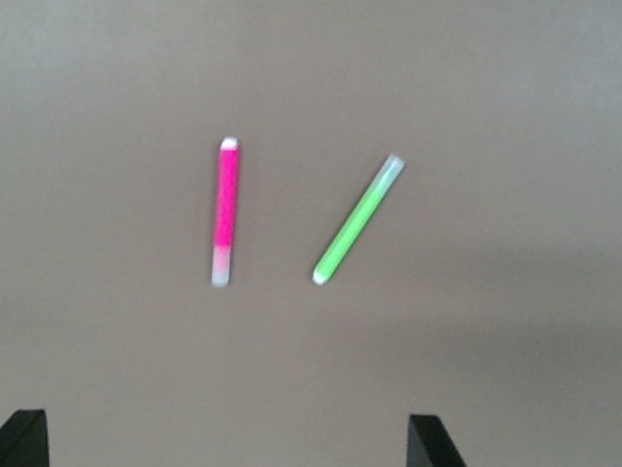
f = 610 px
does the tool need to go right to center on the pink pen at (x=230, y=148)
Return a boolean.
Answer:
False
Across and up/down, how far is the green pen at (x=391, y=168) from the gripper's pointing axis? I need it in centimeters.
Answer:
Right: 11.8 centimeters, up: 4.9 centimeters
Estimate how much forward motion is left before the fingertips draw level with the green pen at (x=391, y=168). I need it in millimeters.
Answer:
Around 387 millimeters
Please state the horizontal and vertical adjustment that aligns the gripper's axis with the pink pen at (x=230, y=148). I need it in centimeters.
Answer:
Left: 2.5 centimeters, up: 6.7 centimeters
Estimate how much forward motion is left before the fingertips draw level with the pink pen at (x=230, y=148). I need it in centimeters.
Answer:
Around 38.6 centimeters
